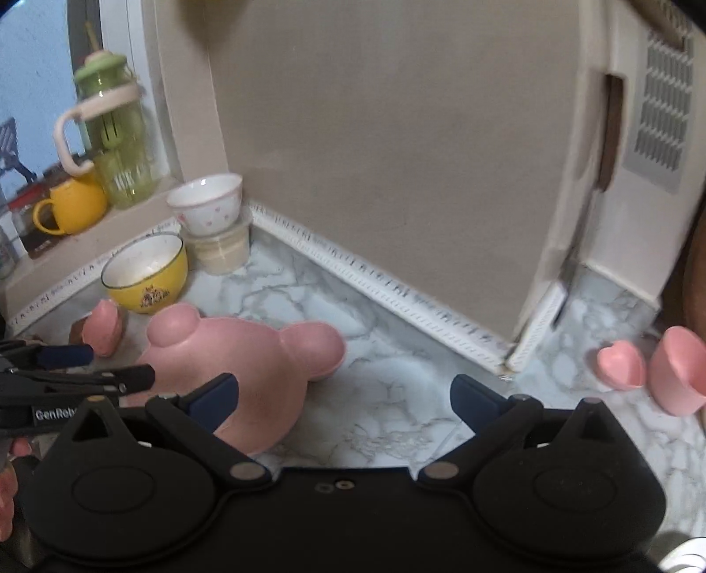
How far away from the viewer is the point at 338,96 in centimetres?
24.4

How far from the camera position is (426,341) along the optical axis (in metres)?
0.31

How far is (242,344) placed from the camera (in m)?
0.34

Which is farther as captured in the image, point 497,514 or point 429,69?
point 429,69

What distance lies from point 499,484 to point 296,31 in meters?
0.34

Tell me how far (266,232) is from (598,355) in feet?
1.51

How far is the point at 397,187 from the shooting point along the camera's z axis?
0.840 feet

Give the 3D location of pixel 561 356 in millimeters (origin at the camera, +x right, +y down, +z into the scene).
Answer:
(249, 66, 318)

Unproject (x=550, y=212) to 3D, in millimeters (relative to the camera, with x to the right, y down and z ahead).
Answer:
(126, -53, 168)

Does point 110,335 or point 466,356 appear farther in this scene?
point 110,335

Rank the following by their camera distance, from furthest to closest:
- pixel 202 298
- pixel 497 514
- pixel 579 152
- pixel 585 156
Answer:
pixel 202 298
pixel 585 156
pixel 579 152
pixel 497 514

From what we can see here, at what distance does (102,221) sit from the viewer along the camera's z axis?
38.8cm

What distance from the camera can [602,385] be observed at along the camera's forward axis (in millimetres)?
280

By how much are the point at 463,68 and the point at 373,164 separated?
120mm

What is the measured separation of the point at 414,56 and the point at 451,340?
0.23 metres

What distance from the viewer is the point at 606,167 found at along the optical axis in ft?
0.70

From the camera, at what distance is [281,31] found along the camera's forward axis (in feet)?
0.79

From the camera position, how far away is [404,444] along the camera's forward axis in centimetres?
26.4

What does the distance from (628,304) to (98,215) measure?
2.534 feet

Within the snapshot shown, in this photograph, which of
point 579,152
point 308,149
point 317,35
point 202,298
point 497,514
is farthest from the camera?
point 202,298

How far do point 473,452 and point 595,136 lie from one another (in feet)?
0.89

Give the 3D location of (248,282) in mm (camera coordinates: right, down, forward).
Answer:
(-137, -23, 446)

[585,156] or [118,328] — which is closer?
[585,156]
